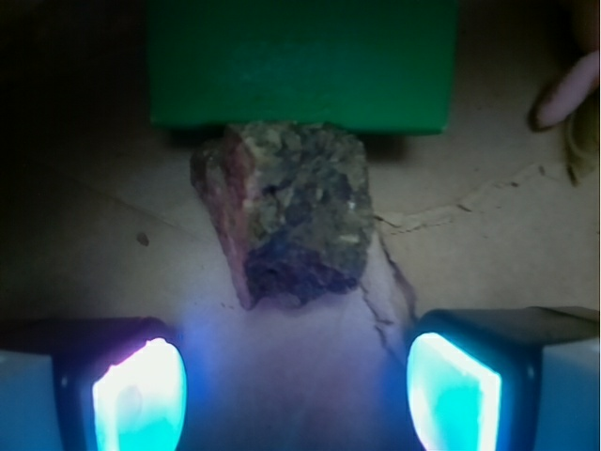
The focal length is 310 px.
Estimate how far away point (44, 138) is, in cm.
9.7
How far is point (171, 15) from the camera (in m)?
0.073
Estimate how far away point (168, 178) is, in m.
0.094
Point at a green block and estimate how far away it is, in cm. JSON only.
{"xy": [355, 65], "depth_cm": 7.5}
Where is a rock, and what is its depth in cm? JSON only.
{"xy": [280, 185], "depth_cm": 6.0}
